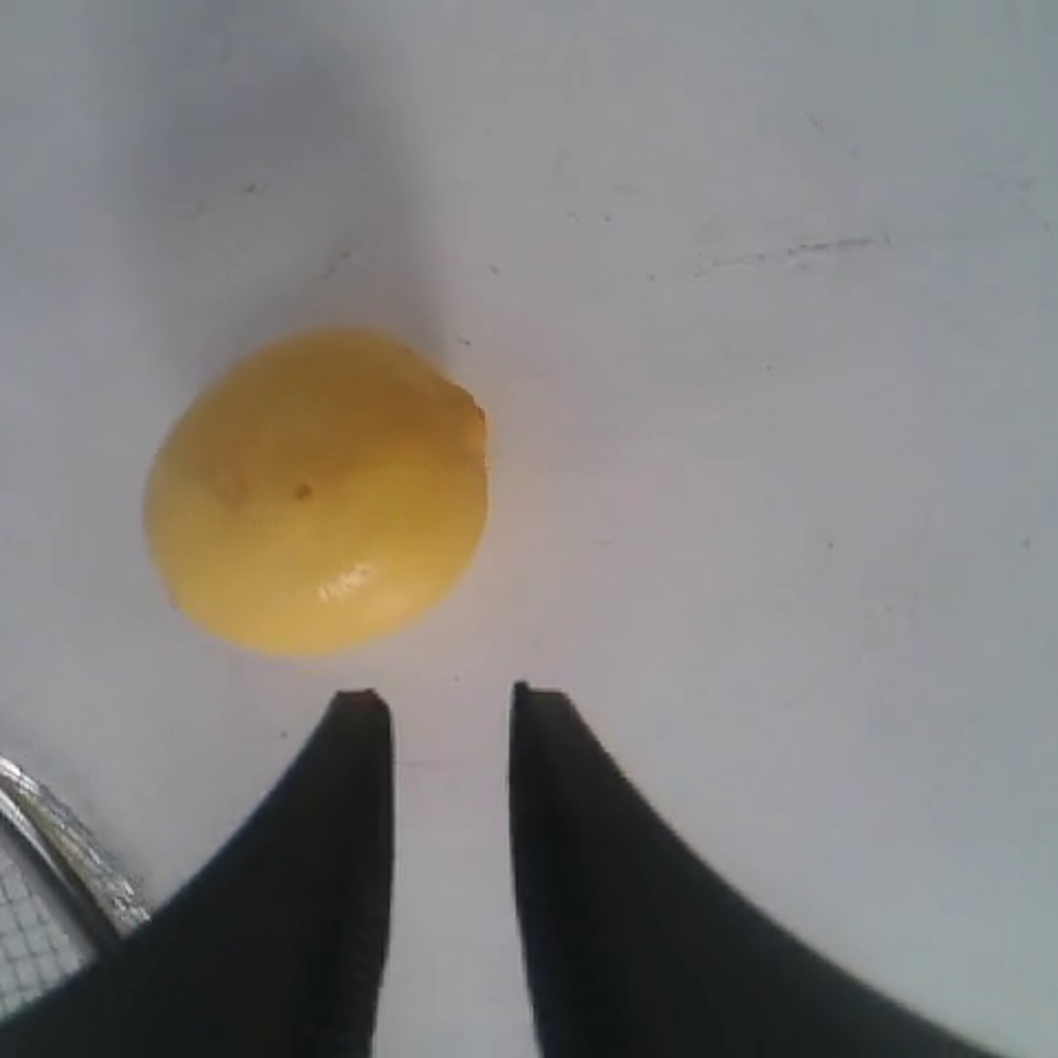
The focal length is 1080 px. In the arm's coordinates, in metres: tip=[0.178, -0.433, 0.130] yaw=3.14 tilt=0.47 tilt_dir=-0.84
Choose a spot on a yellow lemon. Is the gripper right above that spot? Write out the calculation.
Yellow lemon: pixel (316, 488)
Where the gripper would land: (608, 635)
Offset right in the image ≈ -0.033 m
Offset up in the image ≈ 0.031 m
Image right, in the arm's axes = (cos(yaw), sin(yaw)) = (cos(3.14), sin(3.14)) = (-1.000, 0.002)
Image up, in the arm's axes = (-sin(yaw), cos(yaw)) = (-0.002, -1.000)
Move = offset right × image right + offset up × image up = -0.033 × (-1.000, 0.002) + 0.031 × (-0.002, -1.000) = (0.033, -0.031) m
New position = tip + move = (0.178, -0.433) + (0.033, -0.031) = (0.211, -0.464) m
Length of the move = √(0.033² + (-0.031)²) = 0.045 m
Lined up (within 0.02 m)? 0.045 ≥ 0.02, so no
